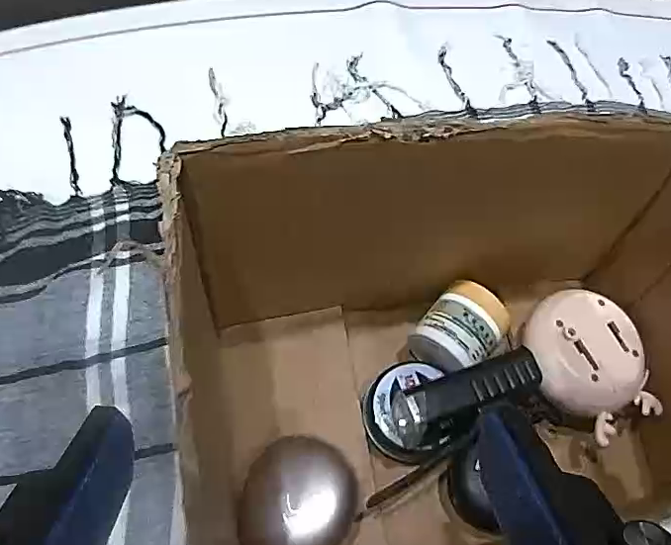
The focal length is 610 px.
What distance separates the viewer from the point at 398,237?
10.58 inches

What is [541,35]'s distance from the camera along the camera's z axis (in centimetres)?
48.0

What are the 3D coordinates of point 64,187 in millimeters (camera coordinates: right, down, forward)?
(-176, -55, 366)

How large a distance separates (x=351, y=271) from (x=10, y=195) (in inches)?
8.96

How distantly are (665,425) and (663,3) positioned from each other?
47.7cm

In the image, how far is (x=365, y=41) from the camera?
0.452 meters

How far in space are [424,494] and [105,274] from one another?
0.214 meters

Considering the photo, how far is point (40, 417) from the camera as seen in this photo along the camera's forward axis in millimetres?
292

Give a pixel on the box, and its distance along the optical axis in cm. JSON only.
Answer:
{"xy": [362, 222], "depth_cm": 25.3}

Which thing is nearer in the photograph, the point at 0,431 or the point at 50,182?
the point at 0,431

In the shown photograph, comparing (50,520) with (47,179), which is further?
(47,179)

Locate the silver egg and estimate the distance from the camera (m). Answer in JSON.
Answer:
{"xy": [297, 505], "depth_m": 0.246}

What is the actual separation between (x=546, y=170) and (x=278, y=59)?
259 millimetres

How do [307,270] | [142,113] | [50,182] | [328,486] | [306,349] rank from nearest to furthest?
[328,486]
[307,270]
[306,349]
[50,182]
[142,113]

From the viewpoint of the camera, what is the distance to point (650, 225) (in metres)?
0.283

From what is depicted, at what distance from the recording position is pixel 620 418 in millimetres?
309

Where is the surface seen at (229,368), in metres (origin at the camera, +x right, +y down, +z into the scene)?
(-0.054, 0.049, 0.307)

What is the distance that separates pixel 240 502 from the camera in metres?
0.254

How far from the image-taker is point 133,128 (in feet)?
1.288
